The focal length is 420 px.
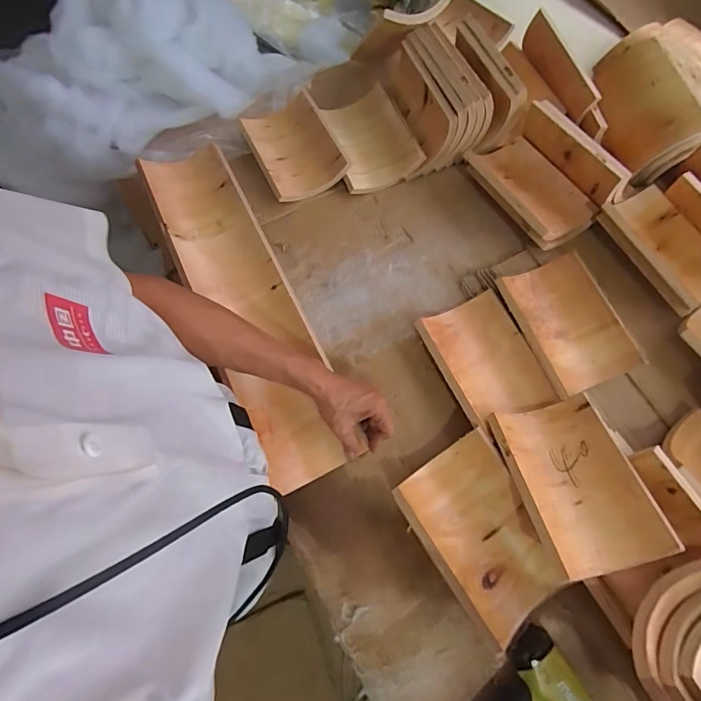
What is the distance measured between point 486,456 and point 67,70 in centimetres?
92.5

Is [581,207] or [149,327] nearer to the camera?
[149,327]

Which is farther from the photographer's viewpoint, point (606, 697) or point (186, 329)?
point (606, 697)

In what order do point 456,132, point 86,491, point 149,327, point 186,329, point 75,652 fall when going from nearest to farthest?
1. point 75,652
2. point 86,491
3. point 149,327
4. point 186,329
5. point 456,132

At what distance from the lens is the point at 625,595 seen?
0.520 metres

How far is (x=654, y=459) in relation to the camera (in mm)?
519

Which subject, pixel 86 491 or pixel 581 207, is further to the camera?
pixel 581 207

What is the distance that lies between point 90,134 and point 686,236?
3.214ft

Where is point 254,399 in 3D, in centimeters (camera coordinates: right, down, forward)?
(-12.8, 6.0, 58.2)

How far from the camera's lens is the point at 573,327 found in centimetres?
63.3

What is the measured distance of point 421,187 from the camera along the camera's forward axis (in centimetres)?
72.0

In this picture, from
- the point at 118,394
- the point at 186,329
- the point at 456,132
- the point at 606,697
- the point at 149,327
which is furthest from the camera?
the point at 456,132

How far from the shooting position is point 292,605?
1.264m

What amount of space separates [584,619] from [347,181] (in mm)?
711

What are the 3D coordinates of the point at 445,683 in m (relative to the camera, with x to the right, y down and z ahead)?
(0.112, 0.383, 0.539)

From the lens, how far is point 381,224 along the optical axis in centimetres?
70.4

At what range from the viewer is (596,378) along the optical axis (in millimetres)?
620

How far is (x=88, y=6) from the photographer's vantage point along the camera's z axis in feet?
2.192

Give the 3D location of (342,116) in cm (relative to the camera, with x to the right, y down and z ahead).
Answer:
(-1.3, -44.6, 75.5)

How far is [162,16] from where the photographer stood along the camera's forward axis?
2.280 ft

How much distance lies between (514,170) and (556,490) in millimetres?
515

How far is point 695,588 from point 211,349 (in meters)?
0.585

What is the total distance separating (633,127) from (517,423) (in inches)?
21.25
